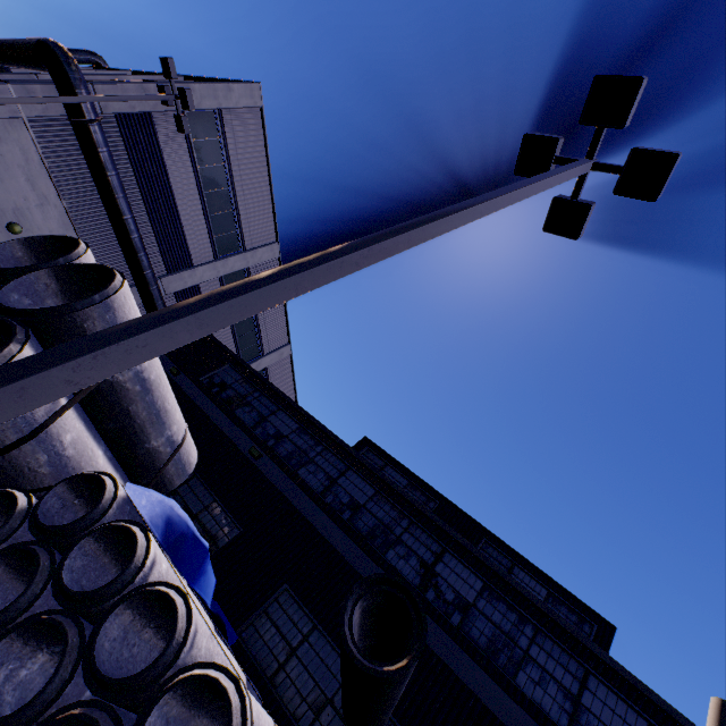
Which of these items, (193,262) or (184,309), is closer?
(184,309)

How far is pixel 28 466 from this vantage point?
18.7ft

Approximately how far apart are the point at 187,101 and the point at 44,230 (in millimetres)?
7866

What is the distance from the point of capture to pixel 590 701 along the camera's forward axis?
798cm

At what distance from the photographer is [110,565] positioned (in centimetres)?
508

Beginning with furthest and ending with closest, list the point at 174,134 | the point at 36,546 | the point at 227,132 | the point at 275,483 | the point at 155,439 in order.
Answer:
1. the point at 227,132
2. the point at 174,134
3. the point at 275,483
4. the point at 155,439
5. the point at 36,546

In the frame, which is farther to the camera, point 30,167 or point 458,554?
point 30,167

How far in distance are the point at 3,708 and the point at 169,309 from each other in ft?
16.4

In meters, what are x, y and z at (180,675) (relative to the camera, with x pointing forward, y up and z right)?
(3.68, -3.17, -1.84)

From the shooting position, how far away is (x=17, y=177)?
13570 millimetres

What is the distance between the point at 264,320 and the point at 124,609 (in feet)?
73.9

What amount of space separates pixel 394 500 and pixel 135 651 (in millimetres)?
7876

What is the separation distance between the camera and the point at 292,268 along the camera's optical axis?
2.57 meters

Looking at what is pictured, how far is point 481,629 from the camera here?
8.95m

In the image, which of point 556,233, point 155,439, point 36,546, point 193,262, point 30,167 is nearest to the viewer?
point 36,546

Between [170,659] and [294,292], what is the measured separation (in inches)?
160

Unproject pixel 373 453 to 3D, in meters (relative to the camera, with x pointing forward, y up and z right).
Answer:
(16.52, -4.10, 0.49)

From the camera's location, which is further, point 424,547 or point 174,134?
point 174,134

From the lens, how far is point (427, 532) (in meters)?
10.7

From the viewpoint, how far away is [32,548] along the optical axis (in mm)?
4465

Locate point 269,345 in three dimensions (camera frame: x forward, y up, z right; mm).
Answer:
(26906, 1303, -6937)

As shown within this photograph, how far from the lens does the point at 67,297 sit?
24.9ft

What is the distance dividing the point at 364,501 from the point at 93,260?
31.8ft
